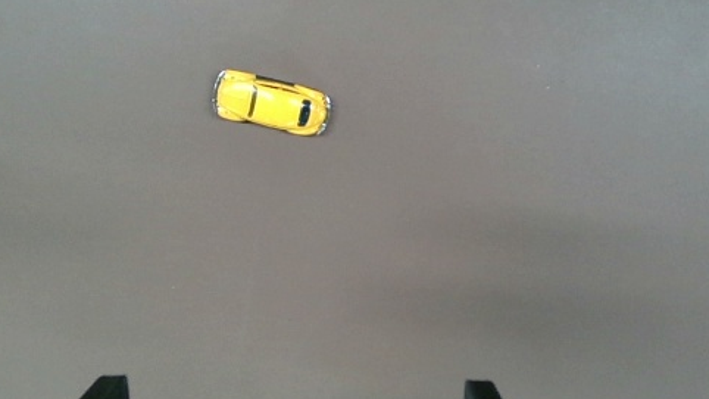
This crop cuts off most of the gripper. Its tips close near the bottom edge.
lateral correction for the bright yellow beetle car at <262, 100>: left
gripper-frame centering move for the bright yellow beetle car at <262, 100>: left 57 mm / up 95 mm
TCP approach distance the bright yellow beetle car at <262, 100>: 381 mm
